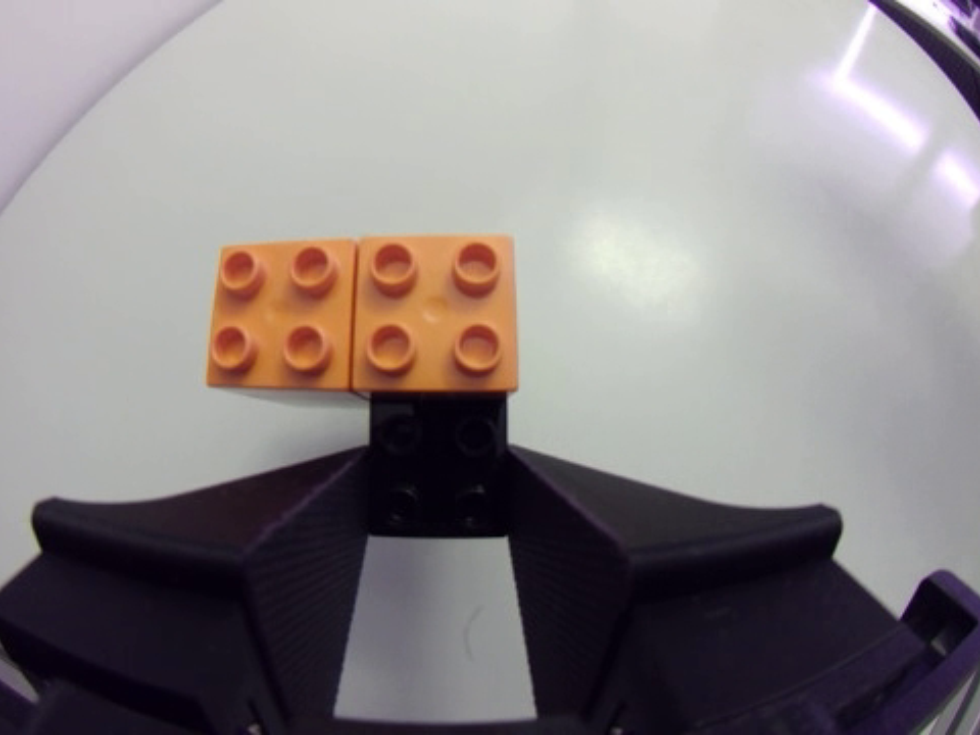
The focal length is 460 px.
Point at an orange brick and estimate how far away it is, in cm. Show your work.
Location: (435, 278)
Opposite edges: (356, 313), (515, 313)
Apparent size = 515 - 356 = 159 px
Actual size ~ 3.1 cm
Depth = focal length * actual size / apparent size = 460 * 3.1 / 159 = 9.0 cm
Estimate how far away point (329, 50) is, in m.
0.303
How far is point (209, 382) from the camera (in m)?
0.089
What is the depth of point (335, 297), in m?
0.090
